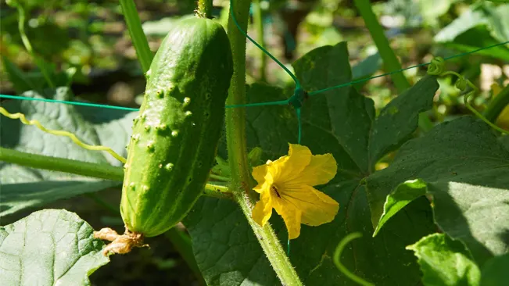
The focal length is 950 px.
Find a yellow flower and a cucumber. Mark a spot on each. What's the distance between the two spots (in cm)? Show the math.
Yellow flower: pixel (295, 189), depth ≈ 45.6 cm
Cucumber: pixel (177, 126), depth ≈ 42.2 cm
Gap across the image ≈ 6.2 cm
Depth gap = 45.6 - 42.2 = 3.4 cm
Distance = √(gap across the image² + depth gap²) = √(6.2² + 3.4²) = 7.1 cm
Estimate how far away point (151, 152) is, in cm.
42.1
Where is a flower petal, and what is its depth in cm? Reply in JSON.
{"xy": [311, 204], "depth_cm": 45.7}
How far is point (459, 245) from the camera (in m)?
0.372
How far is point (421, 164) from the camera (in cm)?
45.9
